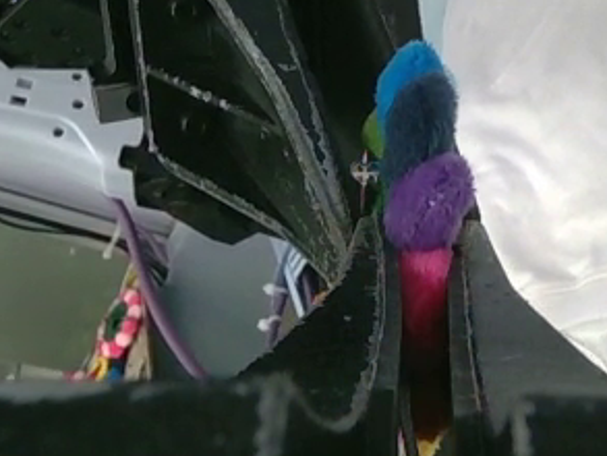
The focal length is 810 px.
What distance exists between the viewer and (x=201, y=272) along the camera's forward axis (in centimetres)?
77.0

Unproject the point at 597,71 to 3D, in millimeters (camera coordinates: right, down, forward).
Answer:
(141, -75, 370)

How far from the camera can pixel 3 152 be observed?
1.630ft

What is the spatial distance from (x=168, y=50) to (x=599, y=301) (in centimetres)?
21.8

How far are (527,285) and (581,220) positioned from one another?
40 mm

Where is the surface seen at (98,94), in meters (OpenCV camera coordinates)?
(-0.052, -0.035, 0.218)

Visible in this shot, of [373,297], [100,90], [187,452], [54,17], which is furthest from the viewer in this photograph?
[54,17]

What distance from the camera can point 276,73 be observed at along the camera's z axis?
161mm

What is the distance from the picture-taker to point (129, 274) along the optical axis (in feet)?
2.938

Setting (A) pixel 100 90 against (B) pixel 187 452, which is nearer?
(B) pixel 187 452

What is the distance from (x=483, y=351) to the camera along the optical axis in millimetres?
85

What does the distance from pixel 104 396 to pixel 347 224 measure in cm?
12.0

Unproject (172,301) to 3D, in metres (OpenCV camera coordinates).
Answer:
(-0.121, 0.068, 0.814)

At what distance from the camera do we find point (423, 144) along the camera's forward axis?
0.390ft

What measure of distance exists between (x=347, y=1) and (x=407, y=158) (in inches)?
2.97

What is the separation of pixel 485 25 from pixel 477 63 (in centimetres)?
2.4

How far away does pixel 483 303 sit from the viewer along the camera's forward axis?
10.0cm

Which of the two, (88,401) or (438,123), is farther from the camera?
(438,123)

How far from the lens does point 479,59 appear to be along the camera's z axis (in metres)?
0.463

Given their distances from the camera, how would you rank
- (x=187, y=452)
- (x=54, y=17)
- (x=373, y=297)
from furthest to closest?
(x=54, y=17) → (x=373, y=297) → (x=187, y=452)

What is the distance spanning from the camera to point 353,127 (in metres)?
0.184

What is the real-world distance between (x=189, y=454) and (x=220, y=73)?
0.168 metres

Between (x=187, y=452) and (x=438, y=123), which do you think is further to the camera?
(x=438, y=123)
